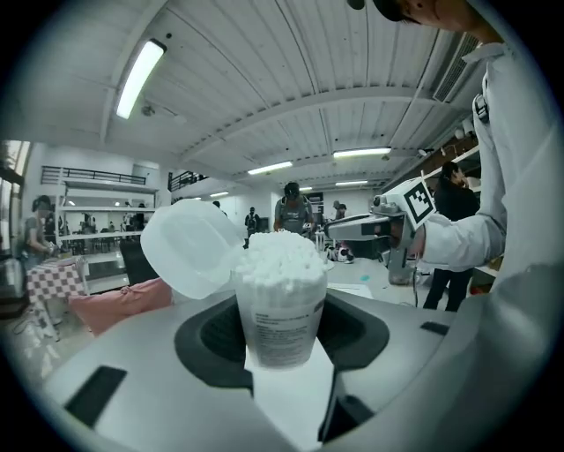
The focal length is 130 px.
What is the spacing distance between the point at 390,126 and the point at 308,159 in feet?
8.118

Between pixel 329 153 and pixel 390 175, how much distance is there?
12.009 feet

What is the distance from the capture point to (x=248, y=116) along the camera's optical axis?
208.5cm

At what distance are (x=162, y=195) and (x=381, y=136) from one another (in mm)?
5687

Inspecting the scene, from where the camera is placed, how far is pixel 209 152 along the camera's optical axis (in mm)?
3203

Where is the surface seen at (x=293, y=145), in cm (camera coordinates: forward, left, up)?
(325.7, -28.9, 204.2)

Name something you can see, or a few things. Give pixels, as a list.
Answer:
- container (280,305)

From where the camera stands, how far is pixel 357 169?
4901 millimetres

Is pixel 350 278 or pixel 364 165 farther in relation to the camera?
pixel 364 165

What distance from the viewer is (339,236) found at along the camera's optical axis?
208 millimetres

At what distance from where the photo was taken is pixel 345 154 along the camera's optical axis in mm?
2772

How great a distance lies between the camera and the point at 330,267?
55.47 inches

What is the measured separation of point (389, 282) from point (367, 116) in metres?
3.312

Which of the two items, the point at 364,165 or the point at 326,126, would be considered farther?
the point at 364,165

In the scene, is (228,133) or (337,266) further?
(337,266)

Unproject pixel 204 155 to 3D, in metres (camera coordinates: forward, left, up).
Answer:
(3.351, 2.269, 1.939)

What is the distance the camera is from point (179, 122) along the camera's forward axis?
1517mm

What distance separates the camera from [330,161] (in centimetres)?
381.4
